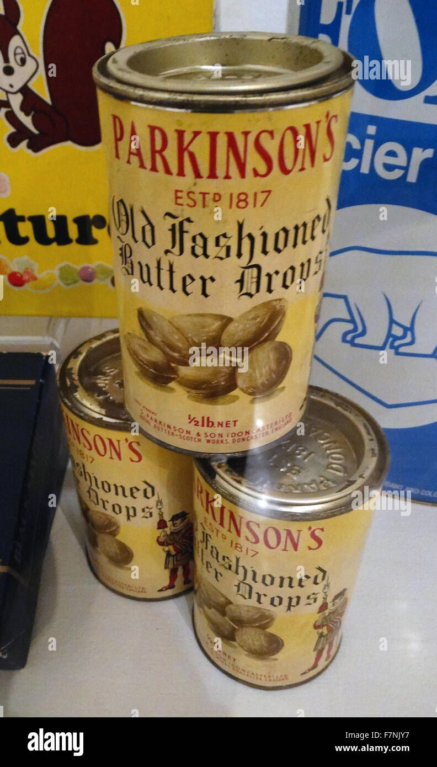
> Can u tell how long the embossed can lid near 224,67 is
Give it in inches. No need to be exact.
3
